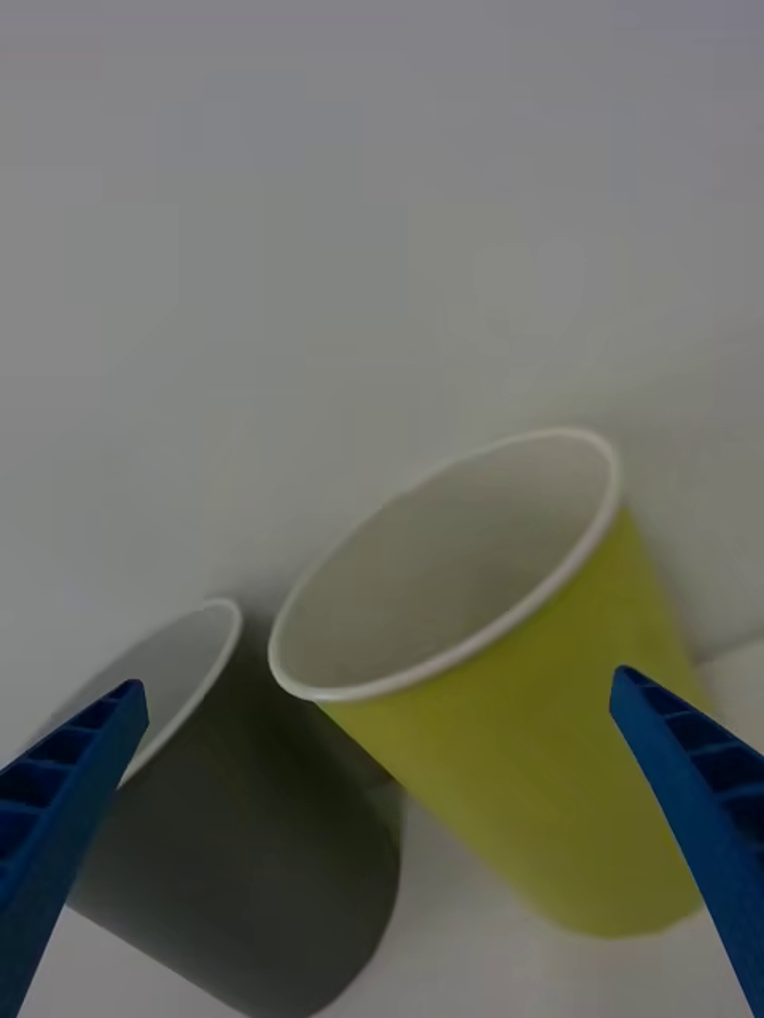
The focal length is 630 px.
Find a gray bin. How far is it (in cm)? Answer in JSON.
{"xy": [239, 859], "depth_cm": 36.1}
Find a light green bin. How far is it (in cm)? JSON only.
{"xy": [526, 764], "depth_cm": 27.4}
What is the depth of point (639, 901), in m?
0.324
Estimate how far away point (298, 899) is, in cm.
38.4
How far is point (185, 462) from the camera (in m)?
0.425
